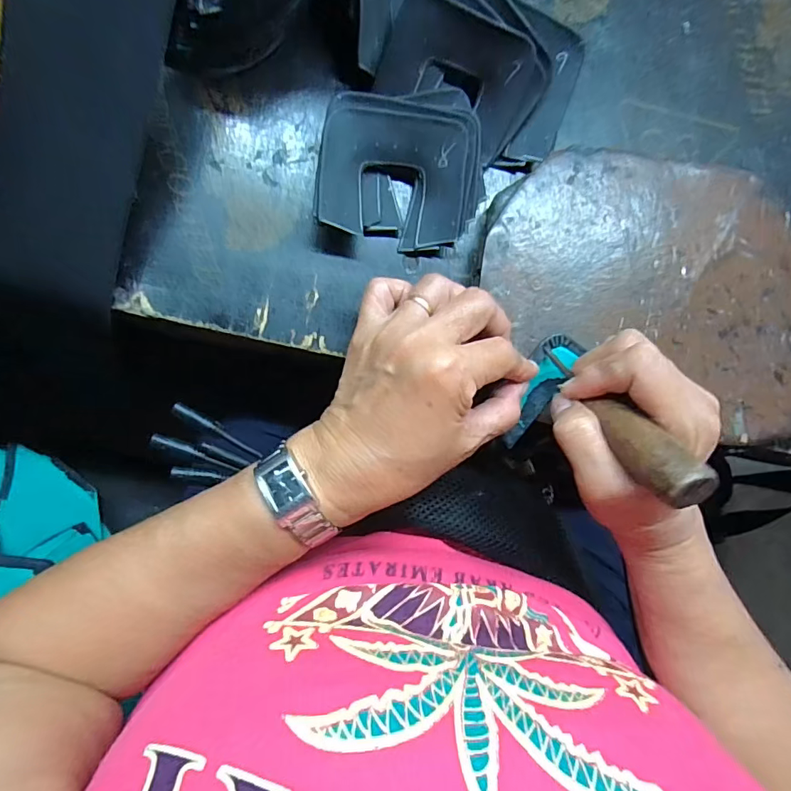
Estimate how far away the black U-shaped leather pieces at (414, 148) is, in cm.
28.3
